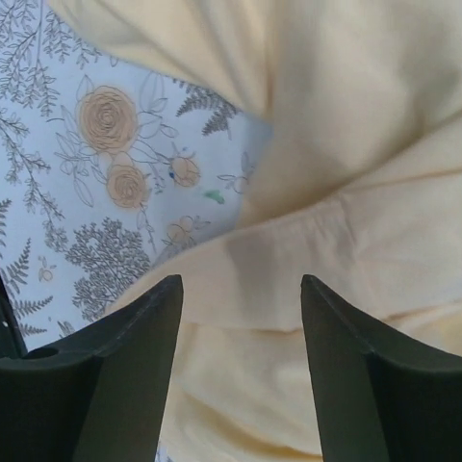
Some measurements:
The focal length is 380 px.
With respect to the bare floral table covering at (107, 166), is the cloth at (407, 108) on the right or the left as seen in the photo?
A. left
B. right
B.
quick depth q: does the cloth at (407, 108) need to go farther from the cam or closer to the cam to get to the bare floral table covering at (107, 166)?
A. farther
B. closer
A.
